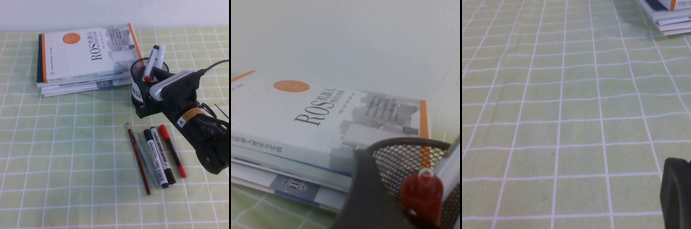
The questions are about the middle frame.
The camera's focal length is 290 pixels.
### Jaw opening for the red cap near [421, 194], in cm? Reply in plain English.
The red cap near [421, 194] has a width of 1.6 cm.

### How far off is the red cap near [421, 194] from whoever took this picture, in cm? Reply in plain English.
The red cap near [421, 194] has a depth from the camera of 11.0 cm.

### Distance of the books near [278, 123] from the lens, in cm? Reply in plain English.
The books near [278, 123] appears at a camera distance of 29.1 cm.

